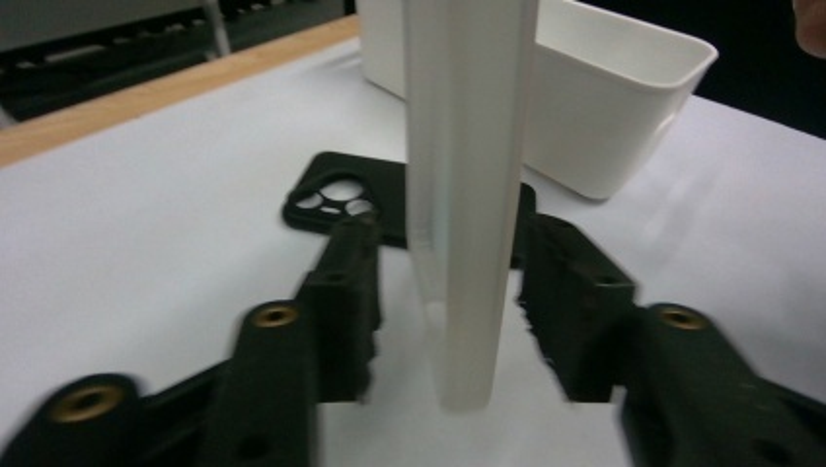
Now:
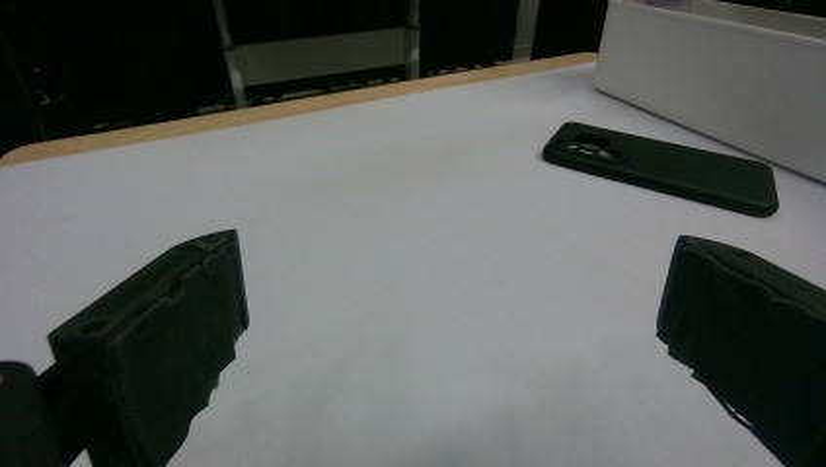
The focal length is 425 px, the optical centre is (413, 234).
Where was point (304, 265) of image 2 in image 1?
out of view
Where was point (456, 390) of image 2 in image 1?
out of view
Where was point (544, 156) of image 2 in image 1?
[283, 218]
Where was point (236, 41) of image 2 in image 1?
out of view
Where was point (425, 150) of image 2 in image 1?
[119, 238]
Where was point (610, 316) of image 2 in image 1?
out of view
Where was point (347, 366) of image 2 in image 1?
out of view
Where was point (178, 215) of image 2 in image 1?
out of view
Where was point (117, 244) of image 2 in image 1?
out of view
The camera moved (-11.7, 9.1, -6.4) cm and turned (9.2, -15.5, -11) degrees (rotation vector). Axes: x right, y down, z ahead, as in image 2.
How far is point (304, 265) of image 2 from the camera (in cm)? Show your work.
Match in image 1: out of view, so can't triangulate
Depth by eye ≈ 24.1 cm
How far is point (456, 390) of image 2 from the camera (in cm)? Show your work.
Match in image 1: out of view, so can't triangulate
Depth by eye ≈ 18.0 cm
